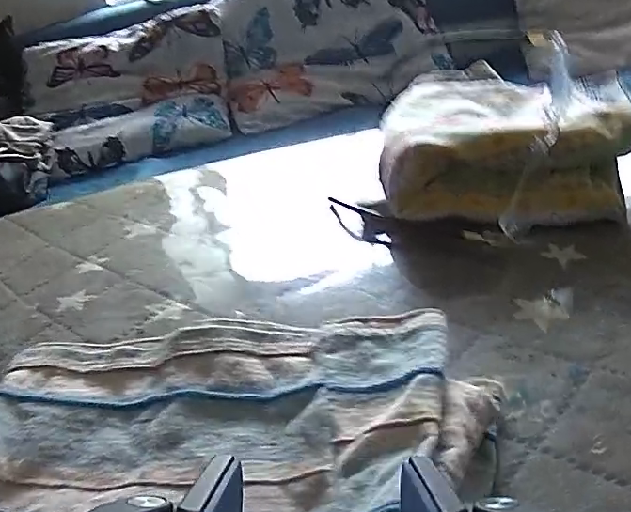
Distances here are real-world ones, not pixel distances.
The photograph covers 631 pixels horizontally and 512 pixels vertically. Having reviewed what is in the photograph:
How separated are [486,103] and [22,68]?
1721 mm

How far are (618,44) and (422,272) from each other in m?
1.59

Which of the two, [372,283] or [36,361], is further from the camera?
[372,283]

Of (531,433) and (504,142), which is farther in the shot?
(504,142)

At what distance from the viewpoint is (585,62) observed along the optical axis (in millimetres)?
1669

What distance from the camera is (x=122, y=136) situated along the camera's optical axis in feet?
5.53

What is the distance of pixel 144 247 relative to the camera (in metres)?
0.46

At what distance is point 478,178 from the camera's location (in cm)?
37.7

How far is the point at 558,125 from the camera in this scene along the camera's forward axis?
0.36 m

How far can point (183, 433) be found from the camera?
23.6 centimetres

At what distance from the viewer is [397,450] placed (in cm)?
20.1

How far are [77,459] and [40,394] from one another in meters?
0.04

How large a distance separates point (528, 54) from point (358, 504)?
180.0 centimetres

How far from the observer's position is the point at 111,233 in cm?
48.9

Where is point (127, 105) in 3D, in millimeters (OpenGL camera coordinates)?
(-493, 400, -1771)

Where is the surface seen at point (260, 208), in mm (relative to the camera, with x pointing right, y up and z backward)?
(-37, 33, -473)

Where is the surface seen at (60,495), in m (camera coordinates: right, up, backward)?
(-0.090, -0.083, -0.225)

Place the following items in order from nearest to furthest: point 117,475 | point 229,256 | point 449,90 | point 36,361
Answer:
point 117,475, point 36,361, point 229,256, point 449,90

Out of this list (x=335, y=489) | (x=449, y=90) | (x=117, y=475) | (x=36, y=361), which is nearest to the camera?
(x=335, y=489)

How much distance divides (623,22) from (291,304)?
1736mm

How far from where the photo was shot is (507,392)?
0.27 metres

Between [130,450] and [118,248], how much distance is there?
24.8 centimetres

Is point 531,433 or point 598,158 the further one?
point 598,158
